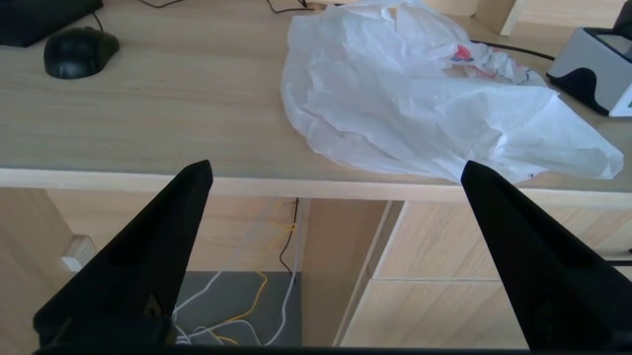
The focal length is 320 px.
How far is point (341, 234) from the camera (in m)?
0.544
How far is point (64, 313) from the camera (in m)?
0.064
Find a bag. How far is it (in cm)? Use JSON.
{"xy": [425, 89], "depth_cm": 21.1}
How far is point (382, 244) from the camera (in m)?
0.357
